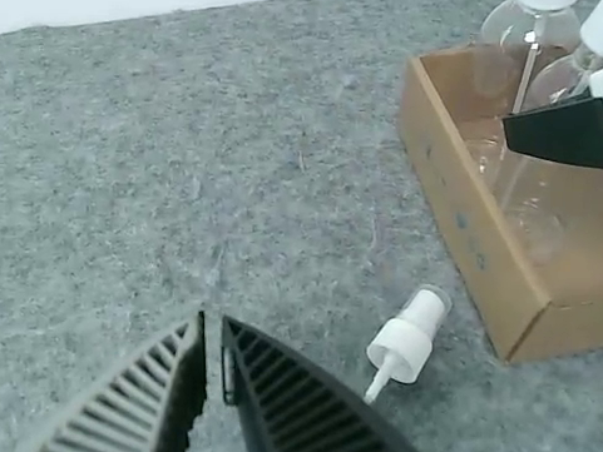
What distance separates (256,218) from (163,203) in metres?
0.053

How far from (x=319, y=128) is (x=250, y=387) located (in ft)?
0.828

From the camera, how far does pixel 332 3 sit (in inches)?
16.45

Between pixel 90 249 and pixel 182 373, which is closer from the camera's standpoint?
pixel 182 373

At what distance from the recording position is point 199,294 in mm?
276

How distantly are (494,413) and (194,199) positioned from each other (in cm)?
18.0

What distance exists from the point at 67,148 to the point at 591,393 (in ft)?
0.980

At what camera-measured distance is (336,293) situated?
275 mm

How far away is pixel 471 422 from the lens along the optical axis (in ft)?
0.770

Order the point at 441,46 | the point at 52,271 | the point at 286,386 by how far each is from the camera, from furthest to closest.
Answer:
the point at 441,46 → the point at 52,271 → the point at 286,386

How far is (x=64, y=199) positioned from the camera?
0.309 metres

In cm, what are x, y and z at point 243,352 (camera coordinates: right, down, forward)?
(-1.2, 2.6, 11.5)

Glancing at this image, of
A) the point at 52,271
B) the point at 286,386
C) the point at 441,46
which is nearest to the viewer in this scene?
the point at 286,386

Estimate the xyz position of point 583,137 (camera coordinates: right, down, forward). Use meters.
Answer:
(0.100, -0.032, 0.209)

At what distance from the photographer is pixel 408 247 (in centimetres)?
29.0

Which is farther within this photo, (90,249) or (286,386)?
(90,249)

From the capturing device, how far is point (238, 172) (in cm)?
31.9

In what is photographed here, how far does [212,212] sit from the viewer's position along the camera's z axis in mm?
303

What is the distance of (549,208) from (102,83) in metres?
0.281

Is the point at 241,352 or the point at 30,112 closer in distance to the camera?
the point at 241,352

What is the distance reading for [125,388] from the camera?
100mm

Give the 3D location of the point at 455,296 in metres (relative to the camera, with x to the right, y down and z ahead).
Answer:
(0.072, 0.033, 0.271)

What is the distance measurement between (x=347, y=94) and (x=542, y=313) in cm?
18.8
